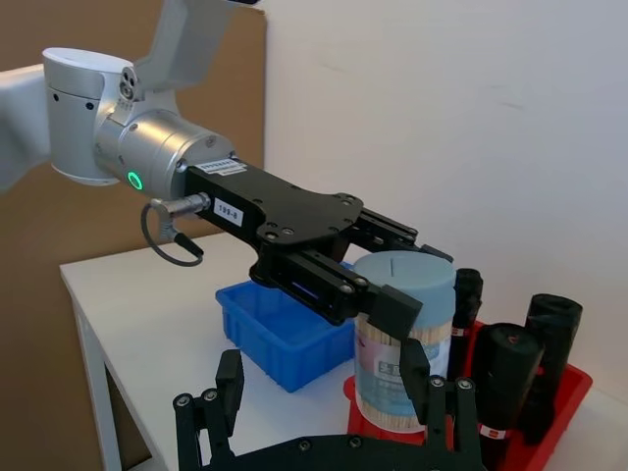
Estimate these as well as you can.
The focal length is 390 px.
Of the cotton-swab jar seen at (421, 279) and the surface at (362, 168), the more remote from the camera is the surface at (362, 168).
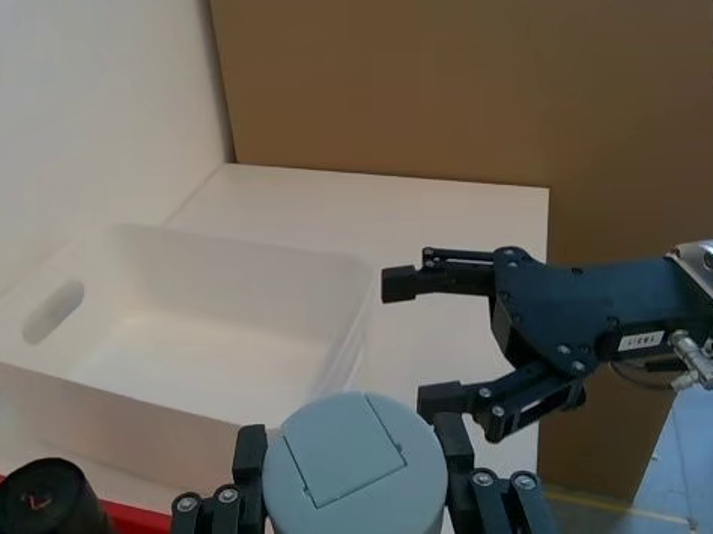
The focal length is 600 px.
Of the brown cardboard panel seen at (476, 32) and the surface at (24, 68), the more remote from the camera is the brown cardboard panel seen at (476, 32).
